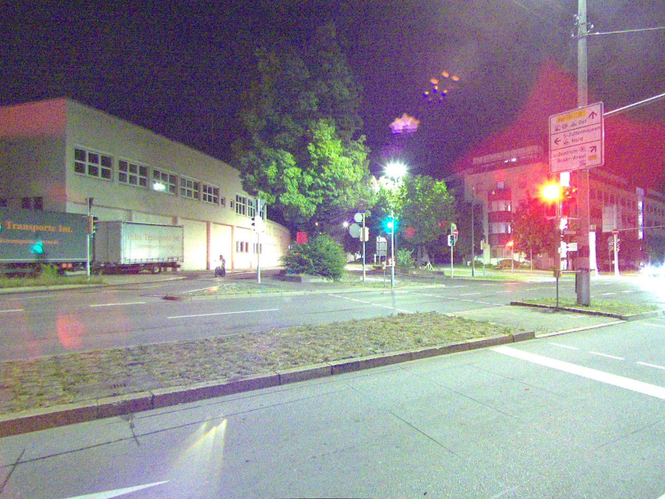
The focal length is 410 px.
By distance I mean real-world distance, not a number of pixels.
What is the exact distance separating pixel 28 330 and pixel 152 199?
1181 inches

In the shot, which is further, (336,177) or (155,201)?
(155,201)

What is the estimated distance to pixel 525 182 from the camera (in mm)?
65917

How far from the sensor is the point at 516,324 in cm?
785

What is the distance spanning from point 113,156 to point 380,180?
27622mm

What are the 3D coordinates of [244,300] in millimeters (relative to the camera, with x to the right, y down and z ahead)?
(-2688, 1503, 12398)

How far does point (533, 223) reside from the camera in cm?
6018

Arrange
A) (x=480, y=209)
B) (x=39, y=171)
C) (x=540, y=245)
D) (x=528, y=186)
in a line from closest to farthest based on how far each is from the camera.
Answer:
(x=39, y=171) < (x=540, y=245) < (x=528, y=186) < (x=480, y=209)

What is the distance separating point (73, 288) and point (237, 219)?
34006 millimetres

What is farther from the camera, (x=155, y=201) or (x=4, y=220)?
(x=155, y=201)

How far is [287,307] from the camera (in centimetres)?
1090

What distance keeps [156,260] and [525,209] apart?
5678 centimetres

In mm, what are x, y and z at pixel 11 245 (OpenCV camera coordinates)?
(-17130, -212, 21641)

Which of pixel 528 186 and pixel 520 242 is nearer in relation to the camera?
pixel 520 242

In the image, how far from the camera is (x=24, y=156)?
93.1 ft

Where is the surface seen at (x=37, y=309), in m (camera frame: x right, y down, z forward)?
(-7.21, 1.41, 9.92)

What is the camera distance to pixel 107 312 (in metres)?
9.56

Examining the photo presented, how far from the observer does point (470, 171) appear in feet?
241

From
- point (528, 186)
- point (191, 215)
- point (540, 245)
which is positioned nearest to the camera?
point (191, 215)

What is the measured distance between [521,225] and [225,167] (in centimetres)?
4503

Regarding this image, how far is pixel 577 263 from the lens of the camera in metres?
37.2

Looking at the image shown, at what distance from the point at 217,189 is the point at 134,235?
17.0m

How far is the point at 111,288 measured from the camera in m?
15.9
